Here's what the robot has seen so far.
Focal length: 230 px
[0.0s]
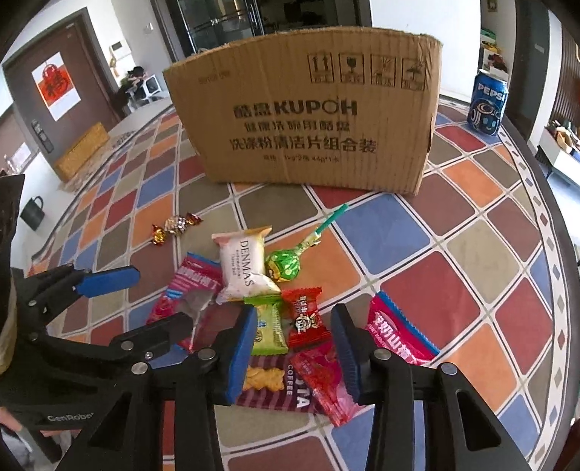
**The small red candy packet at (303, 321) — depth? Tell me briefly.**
142 mm or so.

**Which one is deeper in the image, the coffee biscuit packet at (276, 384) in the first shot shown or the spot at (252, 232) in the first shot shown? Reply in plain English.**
Looks like the spot at (252, 232) in the first shot shown.

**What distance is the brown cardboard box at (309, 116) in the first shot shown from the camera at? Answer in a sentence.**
It's about 164 mm away.

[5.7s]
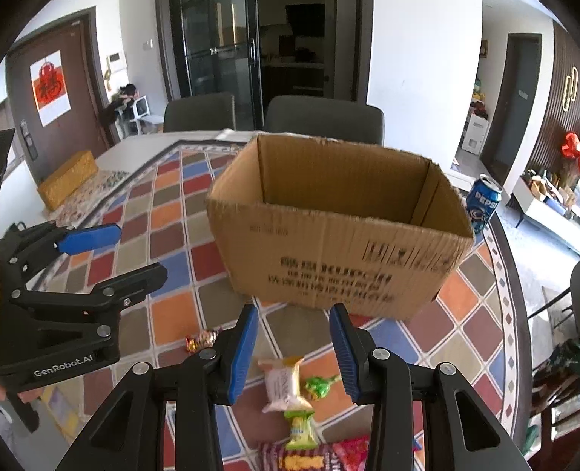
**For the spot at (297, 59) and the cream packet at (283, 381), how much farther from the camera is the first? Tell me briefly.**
Around 2460 mm, I think.

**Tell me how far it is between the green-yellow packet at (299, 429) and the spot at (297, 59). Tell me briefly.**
3700 mm or so.

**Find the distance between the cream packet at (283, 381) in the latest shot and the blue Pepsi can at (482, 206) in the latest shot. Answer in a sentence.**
That's roughly 413 mm.

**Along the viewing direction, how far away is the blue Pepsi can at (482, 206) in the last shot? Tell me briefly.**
Estimated at 303 mm.

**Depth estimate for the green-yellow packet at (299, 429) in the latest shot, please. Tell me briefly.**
Estimated at 162 mm.

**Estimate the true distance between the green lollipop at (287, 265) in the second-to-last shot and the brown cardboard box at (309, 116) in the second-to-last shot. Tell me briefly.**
Roughly 115 mm.

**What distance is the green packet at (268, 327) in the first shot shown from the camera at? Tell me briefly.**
Depth: 142 mm.

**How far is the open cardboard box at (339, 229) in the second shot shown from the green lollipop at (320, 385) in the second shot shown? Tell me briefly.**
Estimated: 150 mm.

